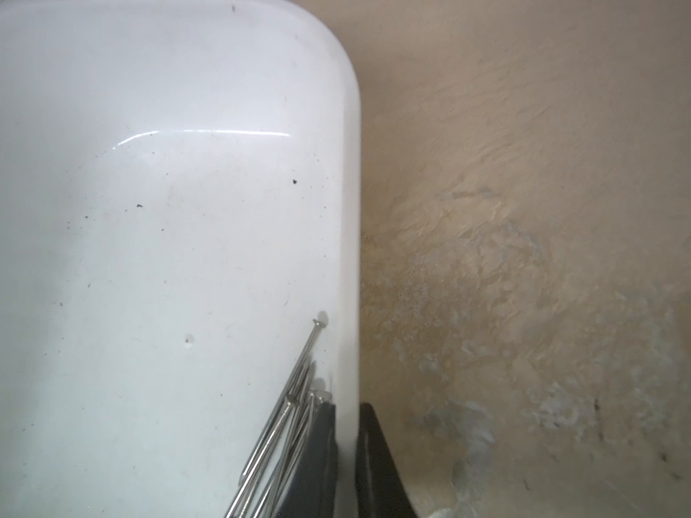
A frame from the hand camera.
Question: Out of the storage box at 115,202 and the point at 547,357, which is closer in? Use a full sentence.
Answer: Between the point at 547,357 and the storage box at 115,202, the nearer to the camera turns out to be the point at 547,357.

